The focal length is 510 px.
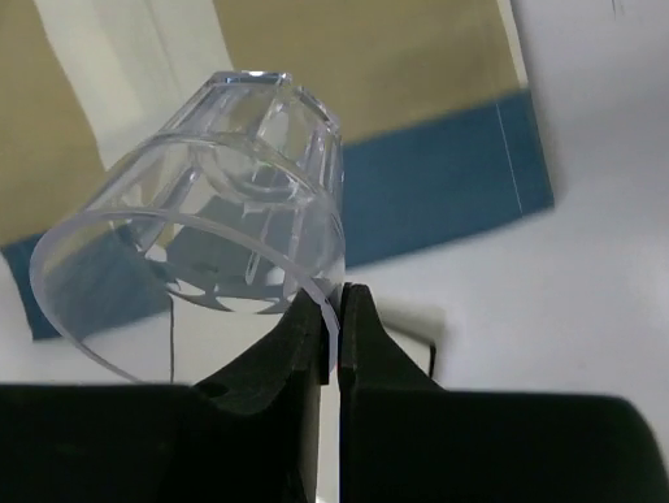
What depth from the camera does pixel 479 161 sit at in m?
0.310

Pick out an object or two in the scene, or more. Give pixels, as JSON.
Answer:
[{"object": "clear glass", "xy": [211, 267]}]

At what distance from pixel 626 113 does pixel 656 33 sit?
0.148 ft

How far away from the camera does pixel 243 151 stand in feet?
0.555

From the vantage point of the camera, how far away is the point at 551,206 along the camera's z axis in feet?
1.010

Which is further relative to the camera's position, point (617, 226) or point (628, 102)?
point (617, 226)

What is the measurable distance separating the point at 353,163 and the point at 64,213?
10.25 inches

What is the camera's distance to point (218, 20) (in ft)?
1.120

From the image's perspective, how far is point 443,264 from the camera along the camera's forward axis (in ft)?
1.145

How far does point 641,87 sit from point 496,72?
82mm

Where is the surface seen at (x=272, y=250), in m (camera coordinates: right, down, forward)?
(-0.018, 0.000, 0.147)

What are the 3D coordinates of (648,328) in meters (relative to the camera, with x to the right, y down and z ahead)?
(0.202, 0.049, 0.319)

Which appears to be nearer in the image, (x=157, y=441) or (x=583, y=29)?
(x=157, y=441)

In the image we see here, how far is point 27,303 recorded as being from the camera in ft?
1.575

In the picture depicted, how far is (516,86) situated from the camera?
292 mm

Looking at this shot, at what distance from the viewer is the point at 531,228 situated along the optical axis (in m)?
0.322

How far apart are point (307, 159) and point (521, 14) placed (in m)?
0.181

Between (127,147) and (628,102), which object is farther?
(127,147)
